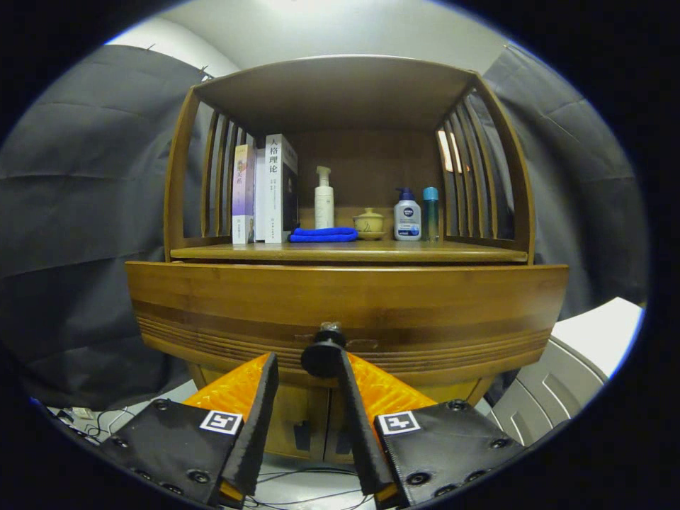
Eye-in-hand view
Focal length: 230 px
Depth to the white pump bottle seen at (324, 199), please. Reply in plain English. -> Depth: 51.8 cm.
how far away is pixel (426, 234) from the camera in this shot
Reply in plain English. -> 53.7 cm or so.
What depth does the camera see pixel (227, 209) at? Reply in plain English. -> Pixel (227, 209) sits about 46.7 cm away.
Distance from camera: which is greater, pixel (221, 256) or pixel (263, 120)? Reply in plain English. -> Pixel (263, 120) is further.
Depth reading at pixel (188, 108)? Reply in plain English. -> 27.6 cm, roughly.
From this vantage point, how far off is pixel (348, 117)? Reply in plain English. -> Estimated at 52.2 cm.
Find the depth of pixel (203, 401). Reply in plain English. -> Around 6.8 cm.
